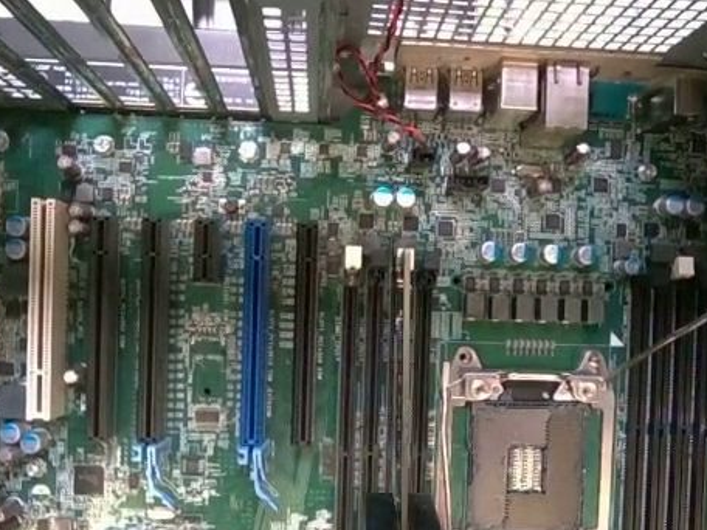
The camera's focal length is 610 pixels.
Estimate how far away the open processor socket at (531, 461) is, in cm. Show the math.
Real size ≈ 7.7 cm
Opposite edges: (437, 459), (612, 463)
Size in the image = √((612 - 437)² + (463 - 459)²) = 175 px
Distance = focal length × real size / size in the image = 610 × 7.7 / 175 = 26.8 cm
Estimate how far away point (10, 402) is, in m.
0.240
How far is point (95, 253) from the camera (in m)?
0.237
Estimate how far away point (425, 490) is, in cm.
25.5
